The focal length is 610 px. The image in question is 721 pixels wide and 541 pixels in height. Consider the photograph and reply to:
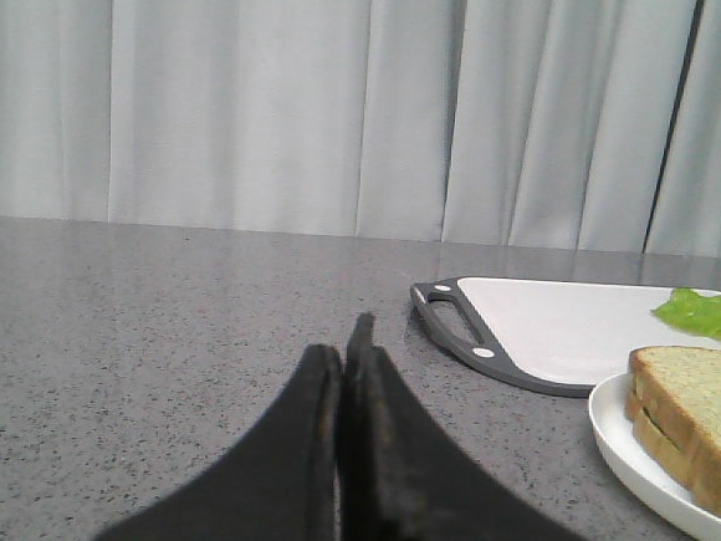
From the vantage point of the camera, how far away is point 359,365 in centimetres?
11.8

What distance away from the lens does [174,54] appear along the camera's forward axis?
71.7 cm

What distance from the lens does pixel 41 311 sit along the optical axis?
47.3 cm

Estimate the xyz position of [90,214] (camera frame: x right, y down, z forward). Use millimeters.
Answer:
(-342, -71, 769)

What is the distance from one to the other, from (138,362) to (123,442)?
0.10 meters

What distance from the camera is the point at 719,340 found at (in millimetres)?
508

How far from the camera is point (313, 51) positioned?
726 millimetres

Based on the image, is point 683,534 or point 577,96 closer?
point 683,534

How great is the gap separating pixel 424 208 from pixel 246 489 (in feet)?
2.44

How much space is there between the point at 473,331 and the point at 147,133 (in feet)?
1.58

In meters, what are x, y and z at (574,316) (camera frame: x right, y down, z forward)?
(0.188, 0.040, 0.541)

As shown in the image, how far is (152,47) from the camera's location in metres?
0.71

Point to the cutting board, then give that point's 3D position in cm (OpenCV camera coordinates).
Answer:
(563, 326), at (16.9, 4.6, 51.4)

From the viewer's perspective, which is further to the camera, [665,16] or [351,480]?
[665,16]

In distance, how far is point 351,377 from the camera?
0.12 meters

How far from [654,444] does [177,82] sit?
63.1 centimetres

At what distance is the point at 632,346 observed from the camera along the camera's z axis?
482 mm

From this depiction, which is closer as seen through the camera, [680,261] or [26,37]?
[26,37]
